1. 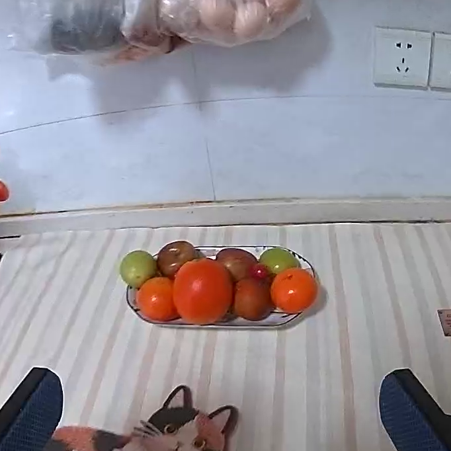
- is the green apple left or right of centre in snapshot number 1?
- Left
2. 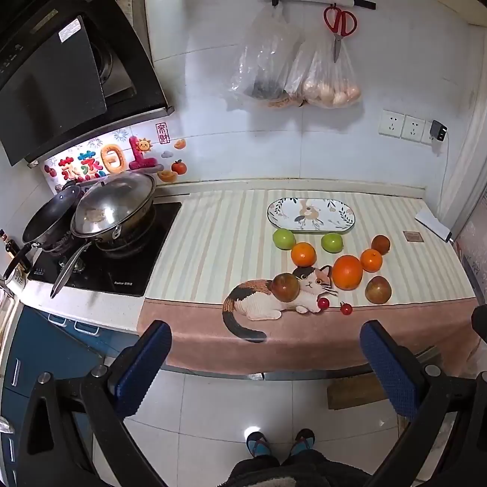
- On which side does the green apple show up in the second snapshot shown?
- Right
